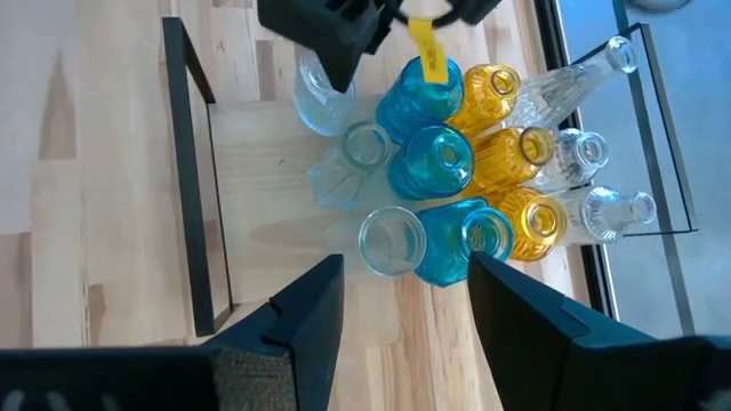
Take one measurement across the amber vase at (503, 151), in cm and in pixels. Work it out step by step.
True span: about 5.2 cm
Opposite edges: (496, 132), (515, 185)
Span in the image = sqrt((515 - 496)^2 + (185 - 132)^2) = 56 px
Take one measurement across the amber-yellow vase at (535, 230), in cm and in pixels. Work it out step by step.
True span: about 6.6 cm
Opposite edges: (520, 187), (545, 255)
Span in the image = sqrt((545 - 520)^2 + (255 - 187)^2) = 72 px
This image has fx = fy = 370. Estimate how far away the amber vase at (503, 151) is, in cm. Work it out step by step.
Distance = focal length * true span / span in the image = 370 * 5.2 / 56 = 34.4 cm
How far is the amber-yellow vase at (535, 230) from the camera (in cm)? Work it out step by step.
Distance = focal length * true span / span in the image = 370 * 6.6 / 72 = 33.9 cm
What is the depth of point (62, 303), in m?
0.35
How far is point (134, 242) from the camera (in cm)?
37.0
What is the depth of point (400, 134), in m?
0.38
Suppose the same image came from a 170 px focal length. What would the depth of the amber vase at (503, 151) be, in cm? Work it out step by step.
Distance = focal length * true span / span in the image = 170 * 5.2 / 56 = 15.8 cm
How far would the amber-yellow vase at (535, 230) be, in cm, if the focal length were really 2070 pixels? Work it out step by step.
Distance = focal length * true span / span in the image = 2070 * 6.6 / 72 = 189.8 cm
